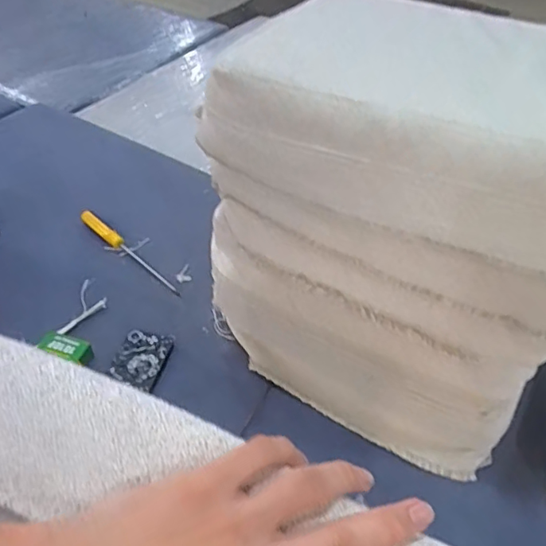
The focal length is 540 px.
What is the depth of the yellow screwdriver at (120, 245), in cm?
102.9
